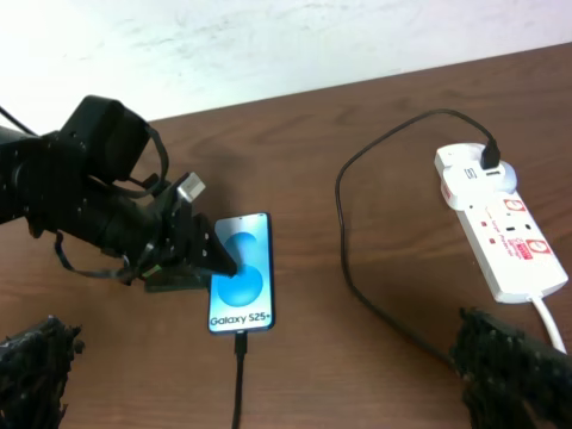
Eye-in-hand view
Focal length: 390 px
(1) Next, the distance between point x=509, y=116 and point x=499, y=101.
A) 3 cm B) 6 cm C) 12 cm
Solution: A) 3 cm
(2) I'm checking: point x=514, y=380 further than 6 cm from the camera?
A) No B) Yes
Solution: B) Yes
(3) Which one is more in the foreground, point x=58, y=305 or point x=213, y=373?
A) point x=213, y=373 B) point x=58, y=305
Solution: A) point x=213, y=373
(4) Can you see whether point x=499, y=101 or point x=10, y=210 is farther from the camera?
A) point x=10, y=210 B) point x=499, y=101
Solution: B) point x=499, y=101
(5) what's the real distance point x=514, y=380 to point x=213, y=373
A) 37 cm B) 74 cm
Solution: A) 37 cm
(6) distance from point x=58, y=305 to point x=10, y=210?
A) 17 cm B) 28 cm
Solution: B) 28 cm
(7) Find the depth of point x=509, y=116.
A) 55 cm B) 103 cm
Solution: A) 55 cm
